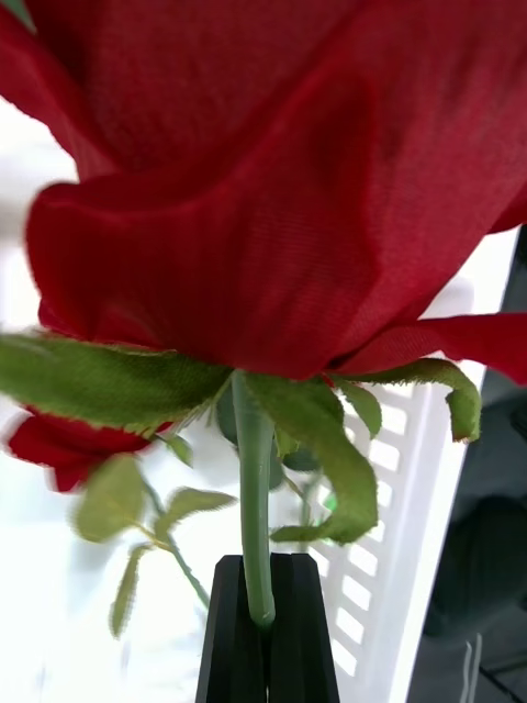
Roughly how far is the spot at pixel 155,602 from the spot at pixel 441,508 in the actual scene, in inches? 7.7 inches.
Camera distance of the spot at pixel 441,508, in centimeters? 25.9 centimeters.
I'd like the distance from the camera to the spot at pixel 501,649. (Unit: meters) 2.209 meters.
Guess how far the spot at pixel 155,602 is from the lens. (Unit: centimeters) 28.6 centimeters.
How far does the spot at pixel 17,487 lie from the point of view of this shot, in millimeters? 237 millimeters.
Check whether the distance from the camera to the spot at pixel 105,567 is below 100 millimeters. No.
